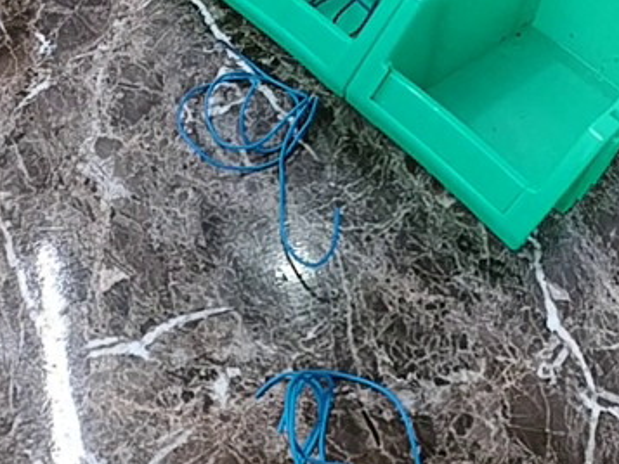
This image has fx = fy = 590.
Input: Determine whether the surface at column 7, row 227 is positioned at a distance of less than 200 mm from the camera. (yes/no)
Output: No.
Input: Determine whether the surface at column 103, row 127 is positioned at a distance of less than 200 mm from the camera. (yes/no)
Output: No.
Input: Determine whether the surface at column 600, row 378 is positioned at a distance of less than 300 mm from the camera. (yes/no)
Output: Yes.
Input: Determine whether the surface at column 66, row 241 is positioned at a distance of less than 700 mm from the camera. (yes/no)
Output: Yes.
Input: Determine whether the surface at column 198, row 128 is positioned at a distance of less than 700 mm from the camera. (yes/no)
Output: Yes.
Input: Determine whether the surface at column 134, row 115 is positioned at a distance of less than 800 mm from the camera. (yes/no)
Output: Yes.
